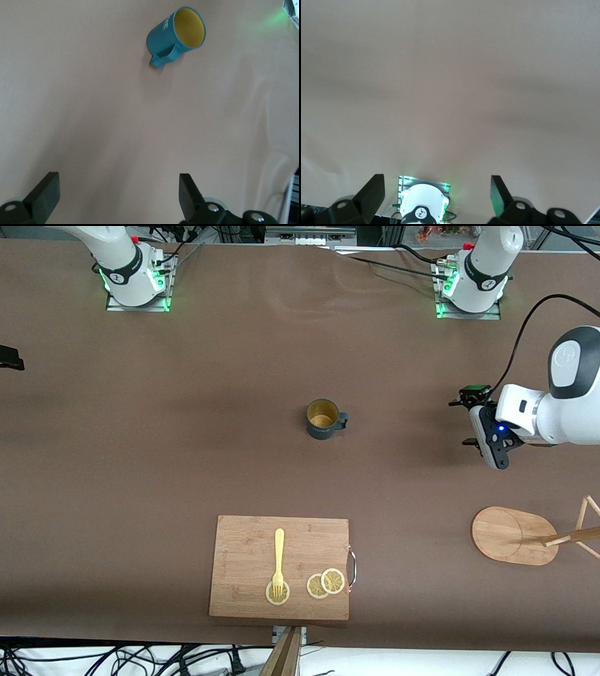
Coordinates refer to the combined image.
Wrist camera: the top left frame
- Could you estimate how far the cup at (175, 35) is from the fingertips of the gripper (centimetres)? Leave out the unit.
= 27.2
